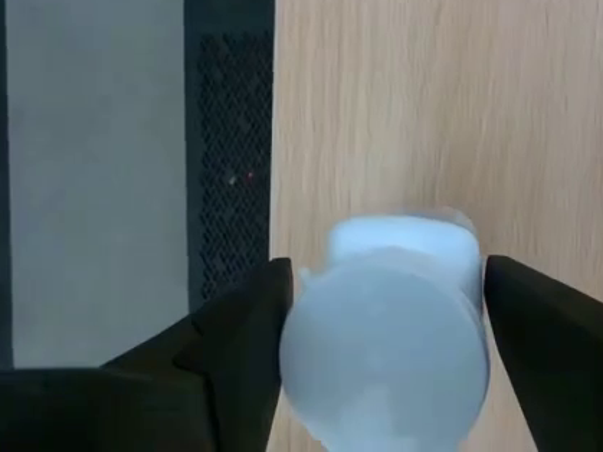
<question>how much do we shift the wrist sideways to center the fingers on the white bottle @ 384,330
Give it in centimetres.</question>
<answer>Left: 0.3 cm</answer>
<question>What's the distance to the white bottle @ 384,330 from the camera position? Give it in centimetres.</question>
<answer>8.1 cm</answer>
